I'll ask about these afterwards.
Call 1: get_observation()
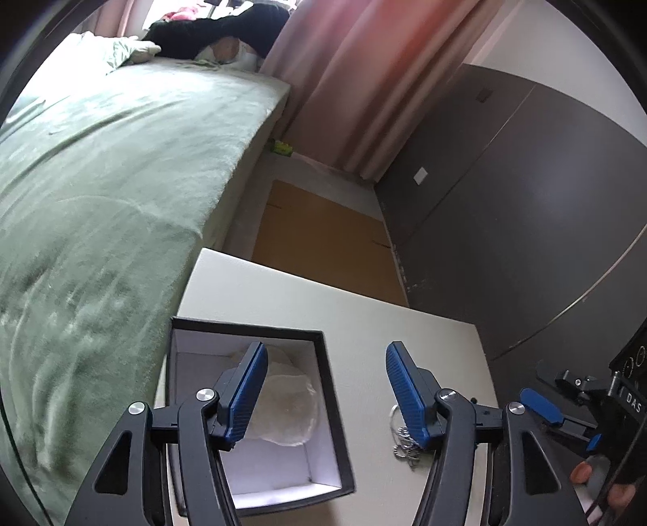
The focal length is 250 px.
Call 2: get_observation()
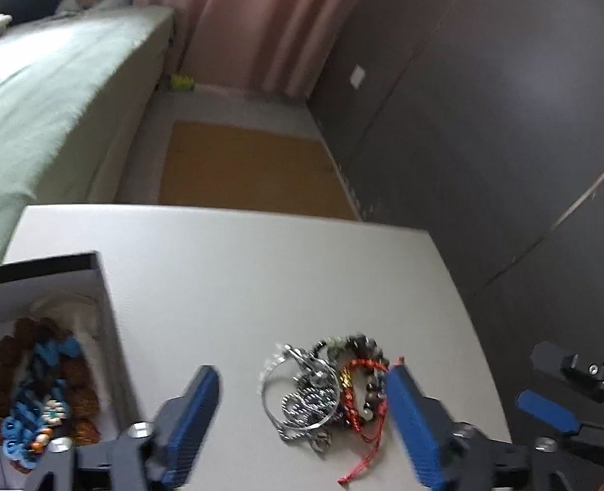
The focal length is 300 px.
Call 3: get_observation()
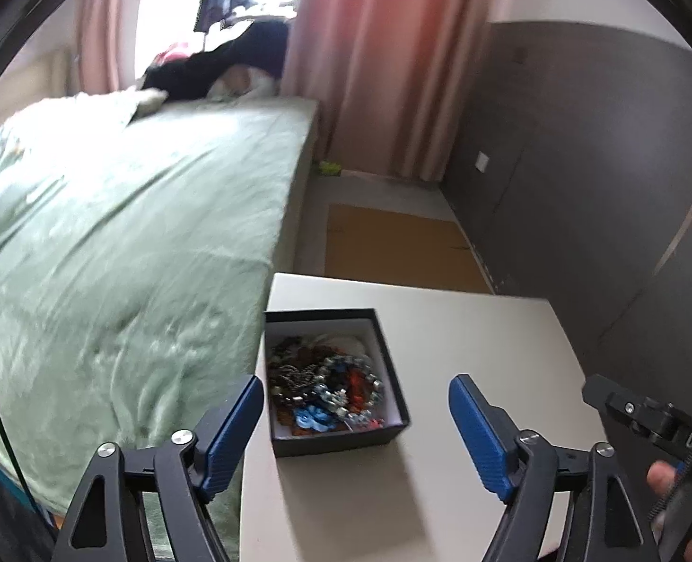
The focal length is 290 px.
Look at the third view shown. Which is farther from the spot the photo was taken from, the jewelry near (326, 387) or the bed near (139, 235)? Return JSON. {"value": "bed"}
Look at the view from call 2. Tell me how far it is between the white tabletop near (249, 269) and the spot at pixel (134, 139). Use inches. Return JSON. {"value_in": 40}
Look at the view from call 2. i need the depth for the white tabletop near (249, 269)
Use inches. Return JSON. {"value_in": 9}
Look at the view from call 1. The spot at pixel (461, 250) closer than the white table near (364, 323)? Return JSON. {"value": false}
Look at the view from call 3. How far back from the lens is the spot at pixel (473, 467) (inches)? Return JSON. {"value_in": 9}
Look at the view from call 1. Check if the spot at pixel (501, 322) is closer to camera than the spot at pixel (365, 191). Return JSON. {"value": true}
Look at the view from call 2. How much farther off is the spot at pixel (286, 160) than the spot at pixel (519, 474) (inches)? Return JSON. {"value_in": 44}
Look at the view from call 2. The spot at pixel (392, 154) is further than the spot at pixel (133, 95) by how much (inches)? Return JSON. {"value_in": 12}
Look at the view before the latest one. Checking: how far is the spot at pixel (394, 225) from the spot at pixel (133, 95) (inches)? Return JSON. {"value_in": 34}
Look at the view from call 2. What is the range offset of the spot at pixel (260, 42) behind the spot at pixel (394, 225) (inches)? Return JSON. {"value_in": 11}
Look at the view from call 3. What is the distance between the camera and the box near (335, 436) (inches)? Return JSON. {"value_in": 7}
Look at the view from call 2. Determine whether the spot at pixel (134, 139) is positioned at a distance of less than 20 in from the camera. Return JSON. {"value": false}
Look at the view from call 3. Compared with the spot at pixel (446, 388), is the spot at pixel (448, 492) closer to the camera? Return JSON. {"value": true}
